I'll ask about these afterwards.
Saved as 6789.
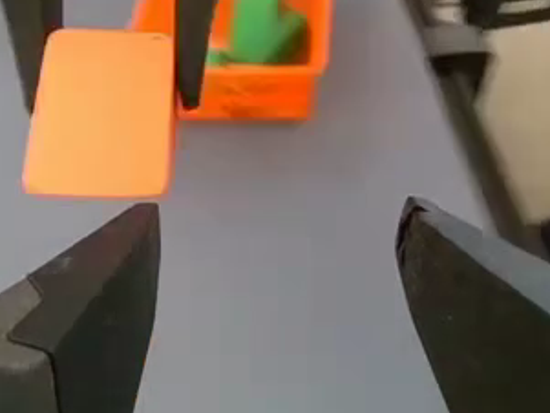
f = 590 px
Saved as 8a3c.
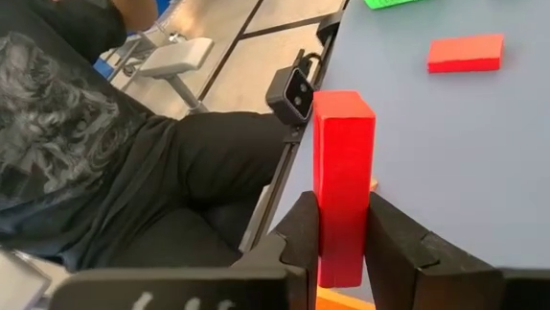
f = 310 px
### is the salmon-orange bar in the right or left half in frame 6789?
Left.

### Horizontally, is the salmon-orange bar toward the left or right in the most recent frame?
Right.

